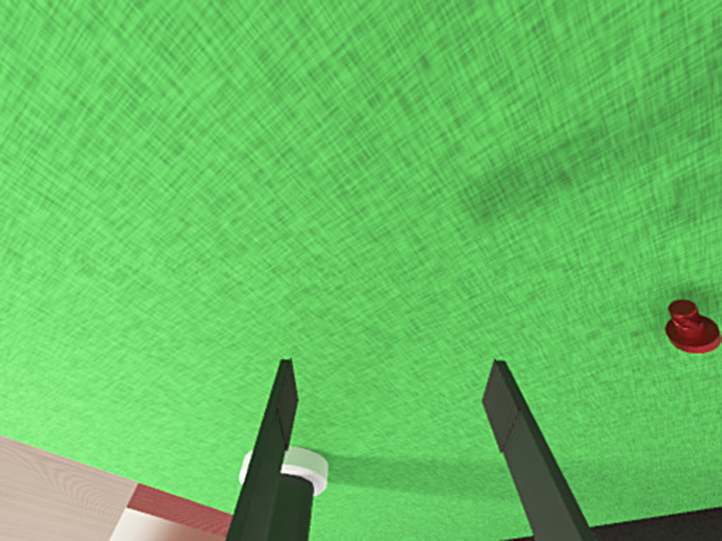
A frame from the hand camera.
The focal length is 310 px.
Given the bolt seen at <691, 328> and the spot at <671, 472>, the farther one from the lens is the spot at <671, 472>.
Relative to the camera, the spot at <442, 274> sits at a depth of 180 mm.
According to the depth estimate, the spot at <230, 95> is 126 mm from the camera.
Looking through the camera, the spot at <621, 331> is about 206 mm away.
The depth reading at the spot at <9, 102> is 129 mm.
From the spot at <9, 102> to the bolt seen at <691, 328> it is 352 mm.
